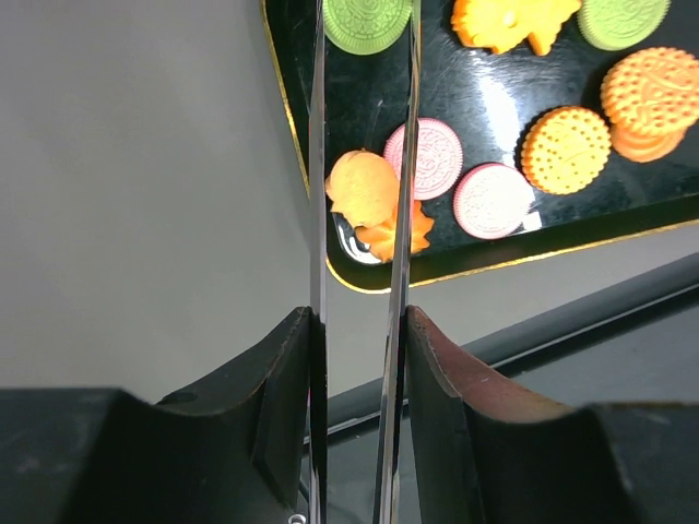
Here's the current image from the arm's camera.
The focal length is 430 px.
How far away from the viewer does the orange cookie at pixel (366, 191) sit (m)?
0.231
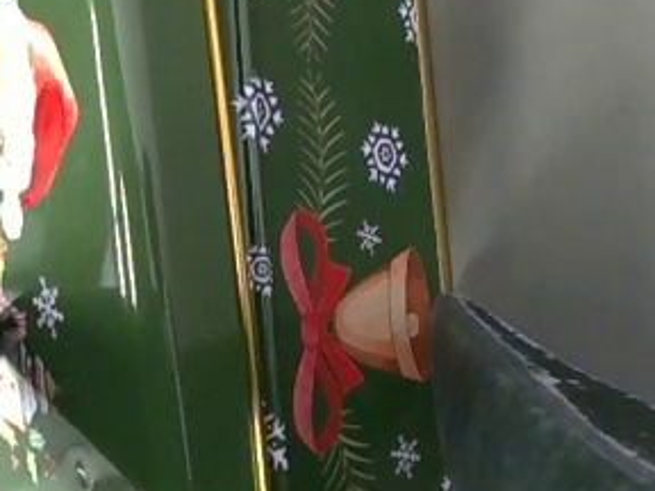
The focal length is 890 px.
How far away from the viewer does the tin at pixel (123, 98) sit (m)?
0.113
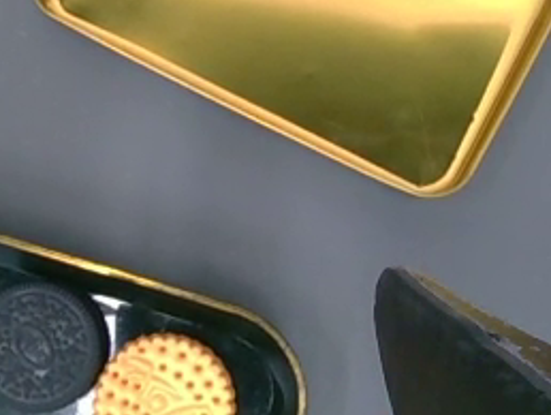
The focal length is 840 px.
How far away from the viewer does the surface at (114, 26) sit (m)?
0.308
